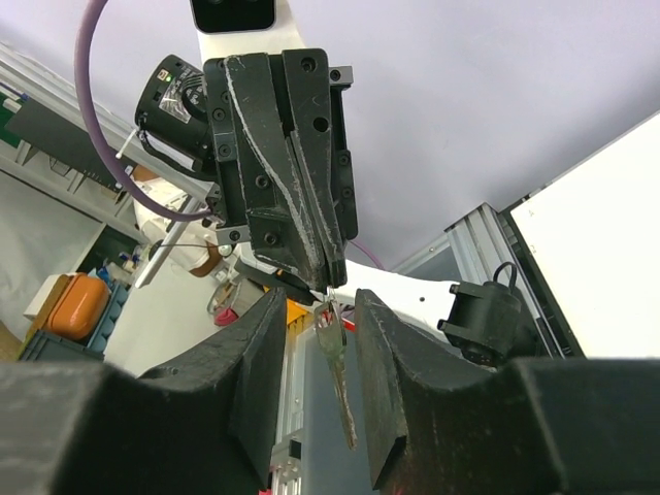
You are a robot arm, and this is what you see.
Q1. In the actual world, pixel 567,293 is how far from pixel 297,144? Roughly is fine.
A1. I'd say 19 in.

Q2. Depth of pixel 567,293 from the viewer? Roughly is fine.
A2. It's about 21 in away.

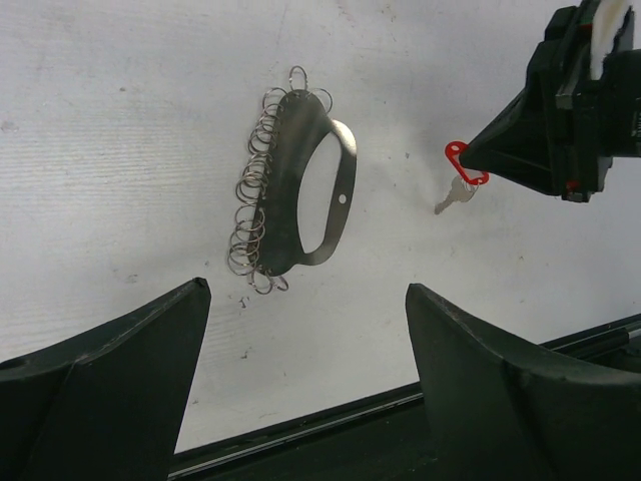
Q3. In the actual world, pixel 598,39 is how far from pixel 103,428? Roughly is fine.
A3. I'd say 10 in.

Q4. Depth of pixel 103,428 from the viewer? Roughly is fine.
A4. It's about 3 in away.

